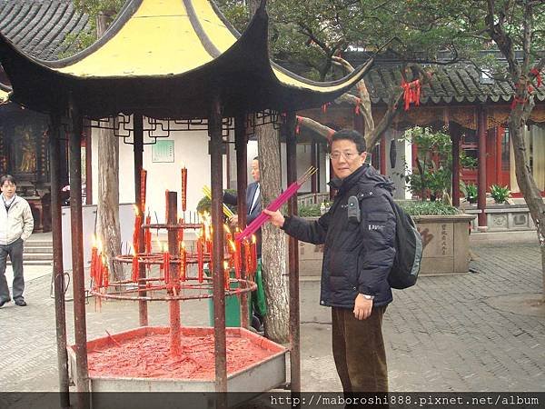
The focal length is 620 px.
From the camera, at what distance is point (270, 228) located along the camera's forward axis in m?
6.45

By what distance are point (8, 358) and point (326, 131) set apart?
16.8ft

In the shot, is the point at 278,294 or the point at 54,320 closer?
the point at 278,294

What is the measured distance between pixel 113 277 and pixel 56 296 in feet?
16.4

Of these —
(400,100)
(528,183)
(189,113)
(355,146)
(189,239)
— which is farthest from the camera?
(189,239)

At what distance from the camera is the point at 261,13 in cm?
319

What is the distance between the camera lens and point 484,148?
48.4 feet

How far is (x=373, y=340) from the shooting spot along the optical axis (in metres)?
3.83

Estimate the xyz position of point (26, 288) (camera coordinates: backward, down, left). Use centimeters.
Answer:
(-1035, 141, 413)

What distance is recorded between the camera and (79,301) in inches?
165

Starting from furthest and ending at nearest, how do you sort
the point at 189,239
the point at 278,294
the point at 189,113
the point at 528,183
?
the point at 189,239 → the point at 528,183 → the point at 278,294 → the point at 189,113

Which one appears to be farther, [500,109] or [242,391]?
[500,109]

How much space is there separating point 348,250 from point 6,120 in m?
14.7

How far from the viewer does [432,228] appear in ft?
35.2

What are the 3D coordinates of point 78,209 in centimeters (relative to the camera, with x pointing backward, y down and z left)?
(-419, 3, 132)

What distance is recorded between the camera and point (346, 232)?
12.7ft

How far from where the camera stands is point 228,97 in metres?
4.48

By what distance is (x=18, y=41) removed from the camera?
15727 mm

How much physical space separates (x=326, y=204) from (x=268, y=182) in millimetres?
5324

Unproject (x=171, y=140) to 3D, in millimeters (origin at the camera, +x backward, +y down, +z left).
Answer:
(-14062, -1463, 2314)

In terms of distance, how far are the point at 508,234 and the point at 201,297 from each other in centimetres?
1242

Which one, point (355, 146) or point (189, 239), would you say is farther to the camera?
point (189, 239)

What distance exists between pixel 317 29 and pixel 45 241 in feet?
26.8
